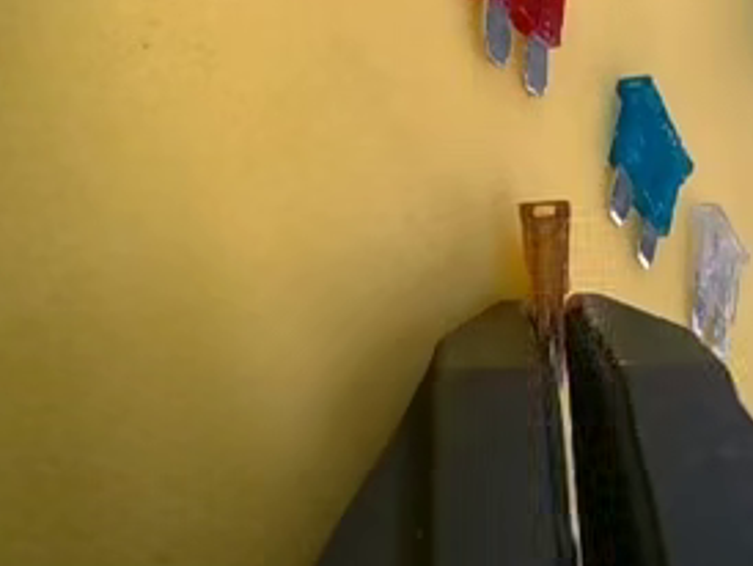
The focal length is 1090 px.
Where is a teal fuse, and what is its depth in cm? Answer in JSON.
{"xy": [649, 166], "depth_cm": 13.9}
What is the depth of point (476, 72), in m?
0.104
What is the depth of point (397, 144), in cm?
8.9
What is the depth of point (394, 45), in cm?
9.1
